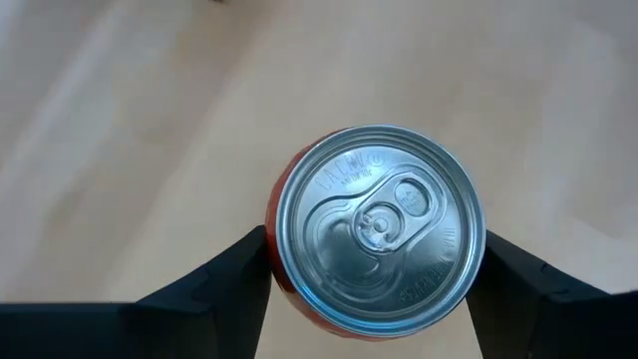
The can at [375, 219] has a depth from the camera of 8.2 centimetres.
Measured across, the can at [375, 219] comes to 5.6 centimetres.
